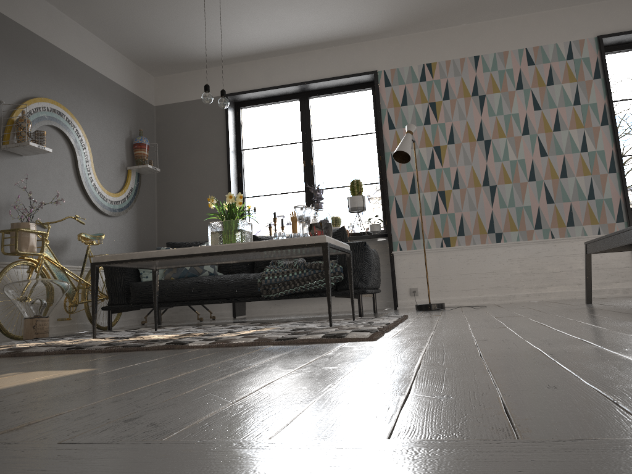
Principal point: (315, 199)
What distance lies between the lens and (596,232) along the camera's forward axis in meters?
5.33

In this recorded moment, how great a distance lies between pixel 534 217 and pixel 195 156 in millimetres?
3836

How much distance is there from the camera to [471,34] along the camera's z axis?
5.94 meters

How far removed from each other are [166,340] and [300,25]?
4.10 metres

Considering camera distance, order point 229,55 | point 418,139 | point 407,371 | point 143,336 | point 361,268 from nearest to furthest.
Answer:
point 407,371 < point 143,336 < point 361,268 < point 418,139 < point 229,55

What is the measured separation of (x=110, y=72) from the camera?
19.4ft

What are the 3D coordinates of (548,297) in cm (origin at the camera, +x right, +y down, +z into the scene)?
(227, 95, 533)

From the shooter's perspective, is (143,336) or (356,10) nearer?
(143,336)

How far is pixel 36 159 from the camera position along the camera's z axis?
15.3 feet

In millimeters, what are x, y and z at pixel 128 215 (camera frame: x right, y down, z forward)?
(-2045, 174, 5941)

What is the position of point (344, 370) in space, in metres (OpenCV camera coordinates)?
(0.07, 0.42, 1.35)

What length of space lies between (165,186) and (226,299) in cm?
262

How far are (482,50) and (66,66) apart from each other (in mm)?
4230

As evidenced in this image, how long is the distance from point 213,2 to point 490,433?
5146mm

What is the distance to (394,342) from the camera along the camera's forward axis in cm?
197

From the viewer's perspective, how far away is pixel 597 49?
559 centimetres

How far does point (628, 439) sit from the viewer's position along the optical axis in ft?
2.05

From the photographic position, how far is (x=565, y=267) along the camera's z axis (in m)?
5.35

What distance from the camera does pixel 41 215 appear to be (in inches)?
184

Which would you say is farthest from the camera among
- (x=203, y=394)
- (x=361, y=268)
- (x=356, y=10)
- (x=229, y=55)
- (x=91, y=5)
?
(x=229, y=55)

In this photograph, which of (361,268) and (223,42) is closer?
(361,268)

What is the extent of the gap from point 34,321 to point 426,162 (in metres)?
3.95

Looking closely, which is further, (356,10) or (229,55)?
(229,55)
